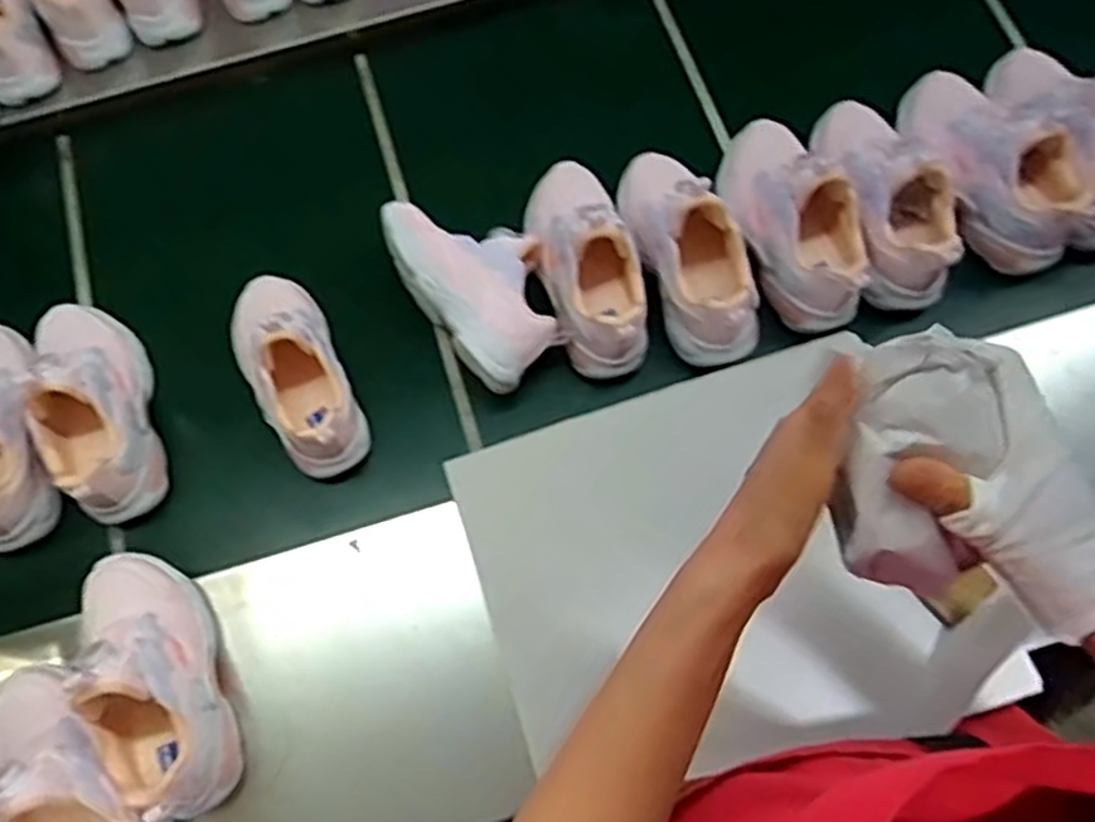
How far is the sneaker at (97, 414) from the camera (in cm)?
69.4
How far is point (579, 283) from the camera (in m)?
0.670
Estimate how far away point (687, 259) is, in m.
0.671
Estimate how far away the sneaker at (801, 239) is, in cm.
72.0
